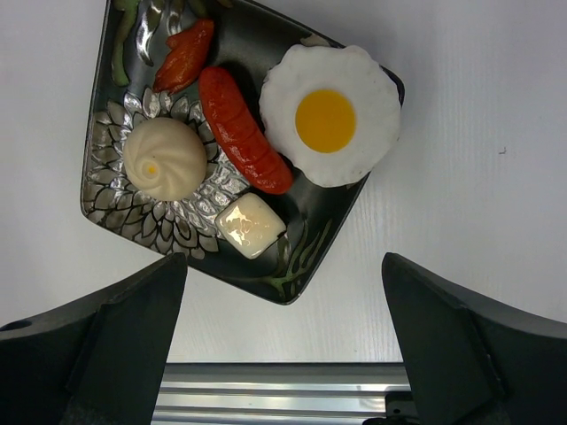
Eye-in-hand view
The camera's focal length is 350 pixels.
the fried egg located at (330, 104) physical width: 8.6 cm
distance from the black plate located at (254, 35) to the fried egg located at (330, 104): 6.3 cm
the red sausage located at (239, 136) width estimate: 2.6 cm
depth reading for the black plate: 21.3 cm
